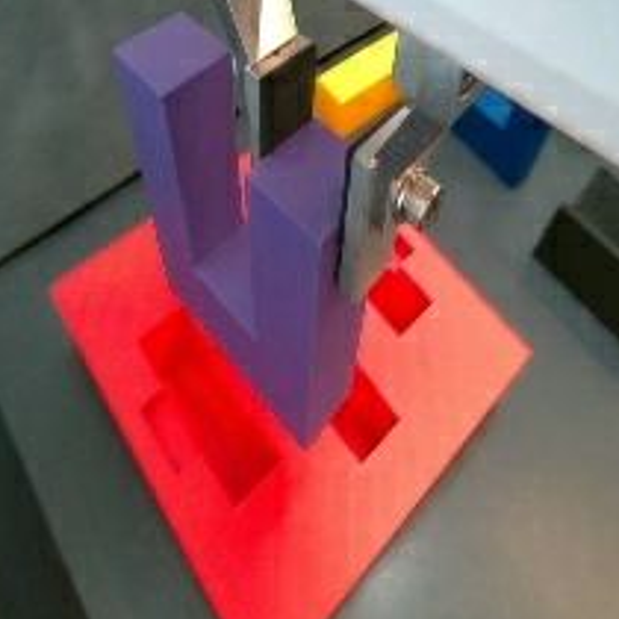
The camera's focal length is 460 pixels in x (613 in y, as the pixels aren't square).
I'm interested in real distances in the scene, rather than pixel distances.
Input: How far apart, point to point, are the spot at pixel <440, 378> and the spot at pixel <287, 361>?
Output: 157 mm
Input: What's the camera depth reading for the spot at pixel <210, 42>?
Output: 166 mm
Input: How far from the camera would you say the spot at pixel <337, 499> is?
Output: 257 mm
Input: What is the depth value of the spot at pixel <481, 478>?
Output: 327 mm
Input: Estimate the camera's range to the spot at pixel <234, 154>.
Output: 189 mm
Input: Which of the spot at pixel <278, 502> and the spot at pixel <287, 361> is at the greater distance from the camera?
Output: The spot at pixel <278, 502>
